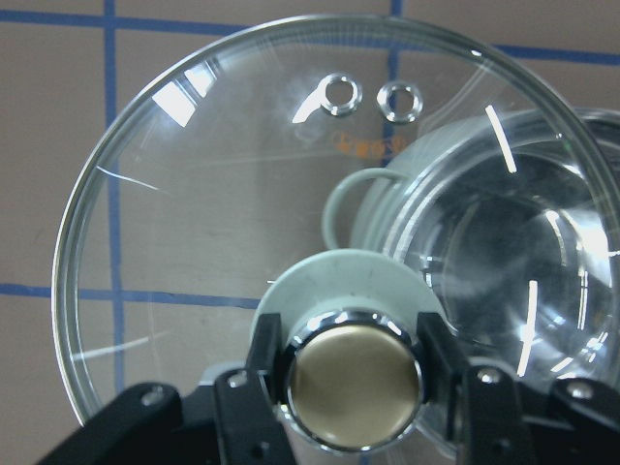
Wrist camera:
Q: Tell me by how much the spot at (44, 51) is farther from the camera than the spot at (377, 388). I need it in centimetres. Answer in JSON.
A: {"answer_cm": 25.0}
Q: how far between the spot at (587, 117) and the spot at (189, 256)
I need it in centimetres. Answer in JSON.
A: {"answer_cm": 32.7}
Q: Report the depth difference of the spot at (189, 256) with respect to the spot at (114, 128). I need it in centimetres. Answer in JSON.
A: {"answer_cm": 23.8}
